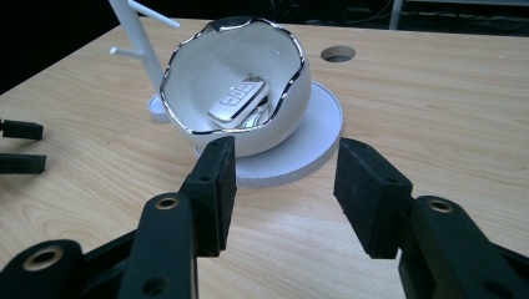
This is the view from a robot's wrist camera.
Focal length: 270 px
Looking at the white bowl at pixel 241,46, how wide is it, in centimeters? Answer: 12.5 cm
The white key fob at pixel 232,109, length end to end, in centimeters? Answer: 6.7 cm
